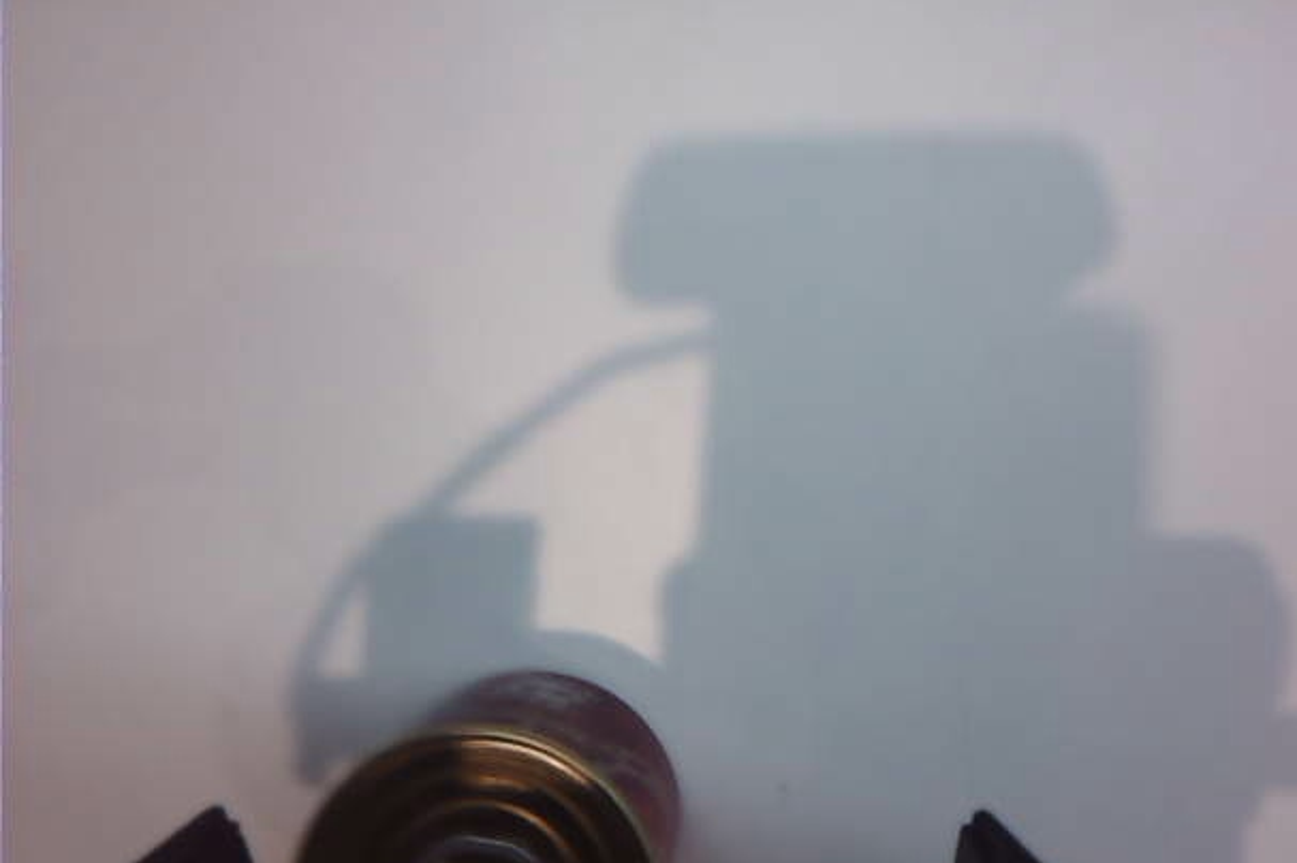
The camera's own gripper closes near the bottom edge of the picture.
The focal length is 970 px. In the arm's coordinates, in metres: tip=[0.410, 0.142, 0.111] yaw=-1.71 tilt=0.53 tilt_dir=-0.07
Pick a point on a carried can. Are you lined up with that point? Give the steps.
Carried can: pixel (496, 851)
Where the gripper would land: (670, 667)
Offset right in the picture ≈ -0.022 m
Offset up in the picture ≈ -0.018 m
Picture right, in the arm's axes = (cos(yaw), sin(yaw)) = (cos(-1.71), sin(-1.71)) = (-0.139, -0.990)
Picture up, in the arm's axes = (-sin(yaw), cos(yaw)) = (0.990, -0.139)
Move = offset right * picture right + offset up * picture up = -0.022 * (-0.139, -0.990) + (-0.018) * (0.990, -0.139) = (-0.015, 0.024) m
New position = tip + move = (0.410, 0.142) + (-0.015, 0.024) = (0.395, 0.166) m
Length of the move = sqrt((-0.015)^2 + 0.024^2) = 0.028 m
Lined up (within 0.02 m)? 0.028 >= 0.02, so no
